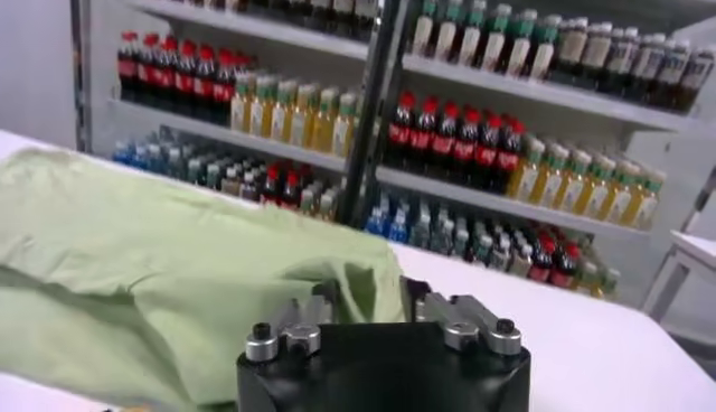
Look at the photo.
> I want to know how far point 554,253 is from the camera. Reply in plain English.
I'd say 1.25 meters.
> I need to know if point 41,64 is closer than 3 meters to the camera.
Yes.
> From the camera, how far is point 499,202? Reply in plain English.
Approximately 1.19 meters.
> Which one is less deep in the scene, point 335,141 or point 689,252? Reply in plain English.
Should be point 689,252.
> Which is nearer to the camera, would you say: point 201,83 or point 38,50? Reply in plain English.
Point 201,83 is closer.
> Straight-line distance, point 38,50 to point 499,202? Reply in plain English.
Just about 2.48 meters.
